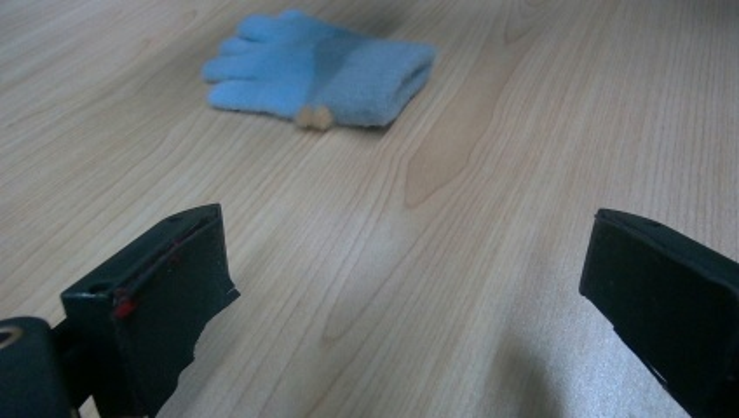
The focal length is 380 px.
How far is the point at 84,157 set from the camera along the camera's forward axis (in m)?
0.186

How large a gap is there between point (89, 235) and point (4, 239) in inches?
1.52

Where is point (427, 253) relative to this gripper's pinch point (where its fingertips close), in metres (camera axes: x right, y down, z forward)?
(0.011, 0.008, 0.021)

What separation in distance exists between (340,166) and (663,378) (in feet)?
0.415

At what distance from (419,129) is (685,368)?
0.429ft

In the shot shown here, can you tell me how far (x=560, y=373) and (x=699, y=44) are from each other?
199 mm

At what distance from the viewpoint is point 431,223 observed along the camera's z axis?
0.466 feet

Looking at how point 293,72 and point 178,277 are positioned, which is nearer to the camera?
point 178,277

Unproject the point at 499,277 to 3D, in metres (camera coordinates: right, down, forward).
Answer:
(0.043, 0.023, 0.126)

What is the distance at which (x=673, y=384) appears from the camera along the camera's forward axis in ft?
0.228

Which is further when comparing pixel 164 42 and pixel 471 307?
pixel 164 42

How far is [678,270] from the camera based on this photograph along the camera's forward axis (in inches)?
2.61

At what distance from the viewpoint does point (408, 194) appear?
15.2 centimetres

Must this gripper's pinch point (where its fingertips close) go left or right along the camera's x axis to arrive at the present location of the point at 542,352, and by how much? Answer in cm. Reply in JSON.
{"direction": "right", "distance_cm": 4.1}

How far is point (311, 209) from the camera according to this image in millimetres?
151

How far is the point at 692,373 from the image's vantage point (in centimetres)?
6.6

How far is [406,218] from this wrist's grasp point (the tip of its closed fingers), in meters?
0.032

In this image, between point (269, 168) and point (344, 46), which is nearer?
point (269, 168)

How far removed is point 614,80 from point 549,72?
3.0cm

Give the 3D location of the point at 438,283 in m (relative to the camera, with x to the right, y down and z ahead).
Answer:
(0.023, 0.025, 0.127)

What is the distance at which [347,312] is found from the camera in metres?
0.123

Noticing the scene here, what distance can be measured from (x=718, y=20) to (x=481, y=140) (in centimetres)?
16.6

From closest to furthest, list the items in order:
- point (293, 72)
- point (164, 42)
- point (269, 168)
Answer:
1. point (269, 168)
2. point (293, 72)
3. point (164, 42)

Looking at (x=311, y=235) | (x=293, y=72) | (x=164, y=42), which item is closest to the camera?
(x=311, y=235)

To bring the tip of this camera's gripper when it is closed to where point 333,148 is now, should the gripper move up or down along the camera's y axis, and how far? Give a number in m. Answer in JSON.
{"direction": "up", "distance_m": 0.035}

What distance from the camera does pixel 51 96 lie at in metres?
0.224

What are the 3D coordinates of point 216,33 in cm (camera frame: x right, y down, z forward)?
(-10.3, -11.8, 25.3)
